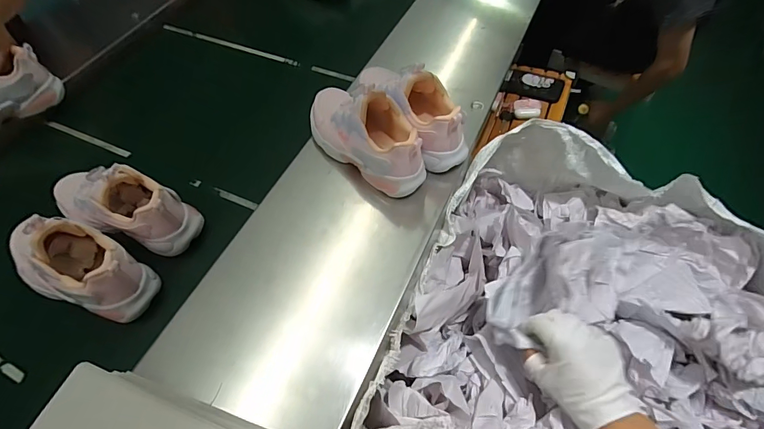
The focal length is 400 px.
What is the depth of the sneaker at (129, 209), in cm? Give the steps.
Opposite edges: (60, 178), (199, 234)
Actual span parallel to the image plane ≈ 20.0 cm
Span in the image = √((199 - 60)² + (234 - 178)²) = 150 px
Distance from the camera = focal length · actual span / span in the image = 400 · 20.0 / 150 = 53.3 cm
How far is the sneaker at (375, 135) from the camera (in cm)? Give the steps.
Opposite edges: (314, 97), (426, 175)
Actual span parallel to the image plane ≈ 18.9 cm
Span in the image = √((426 - 314)² + (175 - 97)²) = 136 px
Distance from the camera = focal length · actual span / span in the image = 400 · 18.9 / 136 = 55.6 cm
